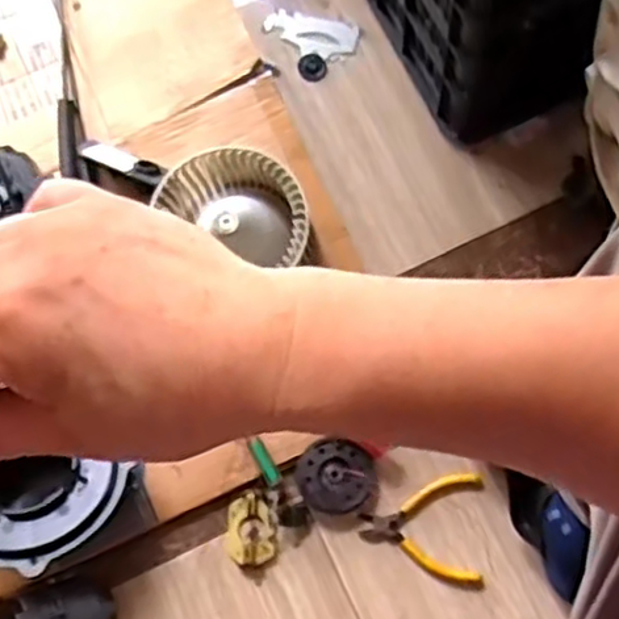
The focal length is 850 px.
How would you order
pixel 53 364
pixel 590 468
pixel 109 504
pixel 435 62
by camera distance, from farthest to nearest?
pixel 435 62, pixel 109 504, pixel 590 468, pixel 53 364

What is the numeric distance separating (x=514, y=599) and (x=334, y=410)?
0.574 meters

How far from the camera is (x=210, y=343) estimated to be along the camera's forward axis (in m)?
0.255

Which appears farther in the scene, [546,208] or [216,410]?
[546,208]

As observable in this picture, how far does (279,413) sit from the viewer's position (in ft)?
0.854

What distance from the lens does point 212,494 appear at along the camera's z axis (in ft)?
2.558

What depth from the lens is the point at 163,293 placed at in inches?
10.14

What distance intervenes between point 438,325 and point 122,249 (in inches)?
3.91

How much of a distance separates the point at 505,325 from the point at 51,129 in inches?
28.61

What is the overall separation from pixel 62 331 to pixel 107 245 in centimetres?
3.2

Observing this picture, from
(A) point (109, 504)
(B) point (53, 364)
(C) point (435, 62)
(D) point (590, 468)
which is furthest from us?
(C) point (435, 62)

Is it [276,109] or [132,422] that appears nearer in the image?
[132,422]

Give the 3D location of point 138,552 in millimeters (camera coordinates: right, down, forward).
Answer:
(-154, 220, 767)

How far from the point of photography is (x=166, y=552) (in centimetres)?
77.3

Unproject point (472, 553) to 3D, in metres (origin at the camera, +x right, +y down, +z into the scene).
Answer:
(0.149, 0.224, 0.761)

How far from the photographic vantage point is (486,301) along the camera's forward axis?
269 millimetres

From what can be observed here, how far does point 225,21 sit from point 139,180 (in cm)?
18.5

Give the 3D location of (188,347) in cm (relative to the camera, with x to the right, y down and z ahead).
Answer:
(-3.6, 1.1, 25.3)

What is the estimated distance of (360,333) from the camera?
260 mm

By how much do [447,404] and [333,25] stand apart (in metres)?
0.730

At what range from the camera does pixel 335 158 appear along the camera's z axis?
0.872m

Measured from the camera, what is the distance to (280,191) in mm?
770

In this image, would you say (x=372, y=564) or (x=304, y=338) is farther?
(x=372, y=564)
